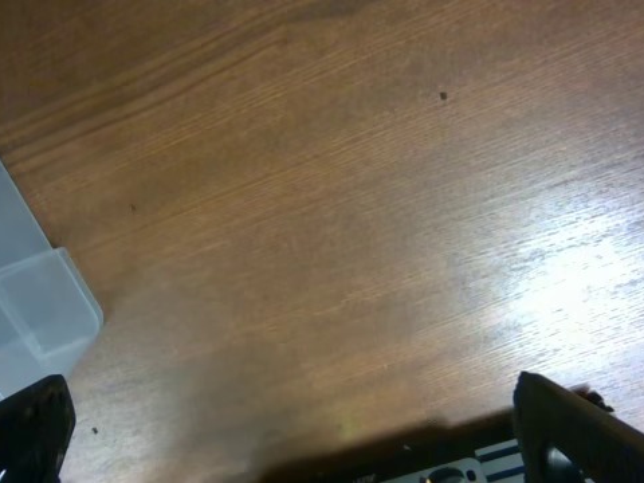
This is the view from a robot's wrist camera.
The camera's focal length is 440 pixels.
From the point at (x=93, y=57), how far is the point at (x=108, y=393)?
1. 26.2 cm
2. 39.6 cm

1. 26.2 cm

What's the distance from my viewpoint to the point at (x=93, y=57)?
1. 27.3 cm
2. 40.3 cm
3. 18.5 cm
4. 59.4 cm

1. 27.3 cm

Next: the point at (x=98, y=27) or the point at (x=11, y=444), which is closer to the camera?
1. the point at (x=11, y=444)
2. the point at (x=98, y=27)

1. the point at (x=11, y=444)

